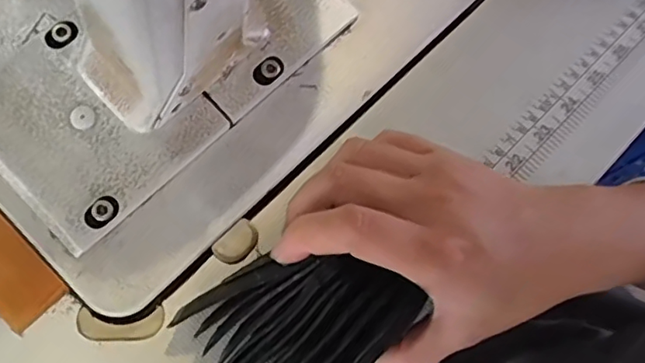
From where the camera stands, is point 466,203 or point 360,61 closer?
point 466,203

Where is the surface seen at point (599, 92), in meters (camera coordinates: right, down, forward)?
(0.160, -0.052, 0.339)

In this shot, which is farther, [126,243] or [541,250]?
[126,243]

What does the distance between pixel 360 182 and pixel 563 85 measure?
0.166 metres

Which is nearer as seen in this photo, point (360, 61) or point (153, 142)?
point (153, 142)

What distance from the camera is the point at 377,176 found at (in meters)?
0.244

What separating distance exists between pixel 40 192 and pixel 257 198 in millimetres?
106

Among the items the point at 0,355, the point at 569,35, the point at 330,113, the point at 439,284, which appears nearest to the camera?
the point at 439,284

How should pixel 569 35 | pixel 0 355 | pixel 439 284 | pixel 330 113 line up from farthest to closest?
pixel 569 35
pixel 330 113
pixel 0 355
pixel 439 284

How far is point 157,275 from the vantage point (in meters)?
0.280

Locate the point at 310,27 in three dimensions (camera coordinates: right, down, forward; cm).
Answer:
(-0.7, -8.5, 31.3)

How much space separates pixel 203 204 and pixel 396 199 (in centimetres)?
10.5

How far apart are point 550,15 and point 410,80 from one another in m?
0.099

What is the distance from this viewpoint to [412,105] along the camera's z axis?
0.325m

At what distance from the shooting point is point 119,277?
0.276 metres

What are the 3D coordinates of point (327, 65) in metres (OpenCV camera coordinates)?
(0.003, -0.065, 0.321)

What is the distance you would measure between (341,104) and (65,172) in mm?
149

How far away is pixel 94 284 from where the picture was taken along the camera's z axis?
10.79 inches

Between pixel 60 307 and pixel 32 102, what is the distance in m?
0.101

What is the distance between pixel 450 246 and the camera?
23.1cm

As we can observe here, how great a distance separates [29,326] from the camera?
269mm

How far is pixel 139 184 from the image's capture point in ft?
0.915

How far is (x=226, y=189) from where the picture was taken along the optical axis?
294 mm
